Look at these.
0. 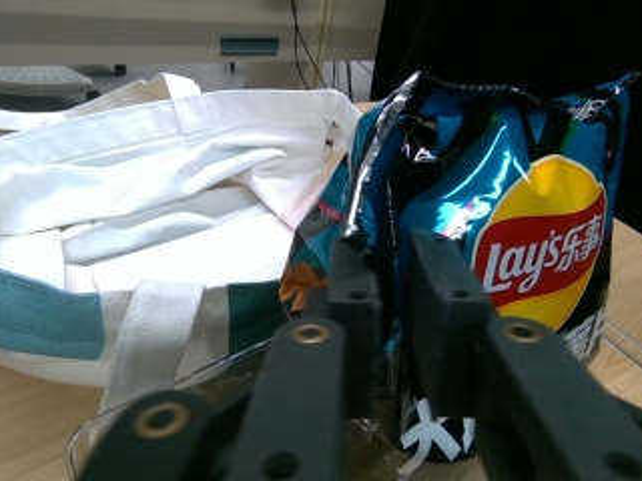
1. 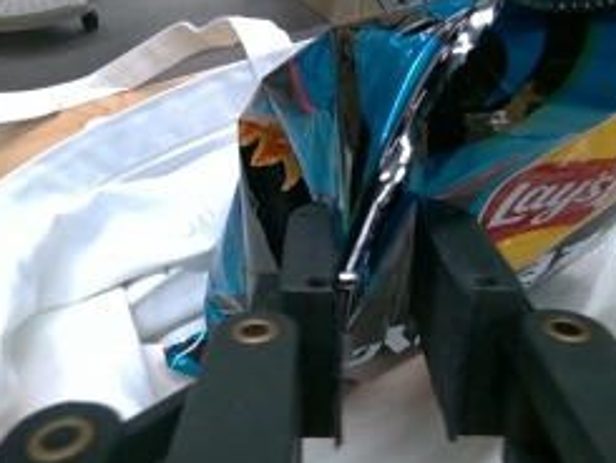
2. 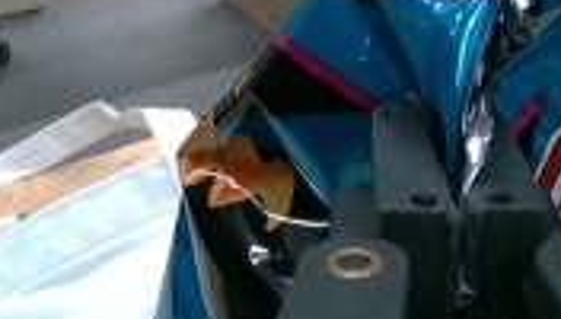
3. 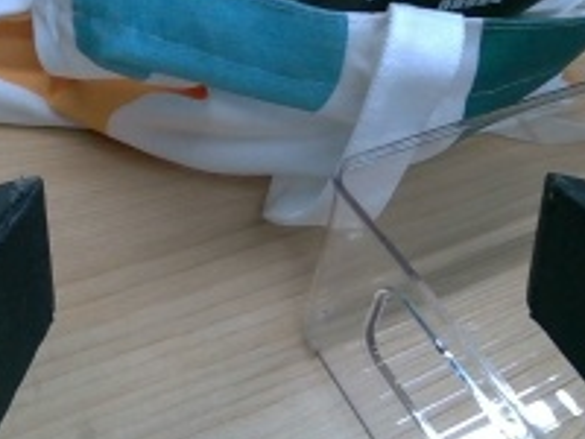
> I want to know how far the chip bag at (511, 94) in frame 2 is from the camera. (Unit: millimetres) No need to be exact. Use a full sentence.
The z-distance from the camera to the chip bag at (511, 94) in frame 2 is 120 mm.
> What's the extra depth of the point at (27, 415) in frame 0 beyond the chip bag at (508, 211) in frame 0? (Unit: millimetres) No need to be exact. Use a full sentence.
The range offset of the point at (27, 415) in frame 0 beyond the chip bag at (508, 211) in frame 0 is 111 mm.
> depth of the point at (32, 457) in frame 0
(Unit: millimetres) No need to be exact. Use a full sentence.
The point at (32, 457) in frame 0 lies at roughly 216 mm from the camera.
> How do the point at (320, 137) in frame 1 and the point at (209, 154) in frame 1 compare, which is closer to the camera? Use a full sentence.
Of the point at (320, 137) in frame 1 and the point at (209, 154) in frame 1, nearest the camera position is the point at (320, 137) in frame 1.
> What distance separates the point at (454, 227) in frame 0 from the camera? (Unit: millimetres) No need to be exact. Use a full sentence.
The depth of the point at (454, 227) in frame 0 is 115 mm.
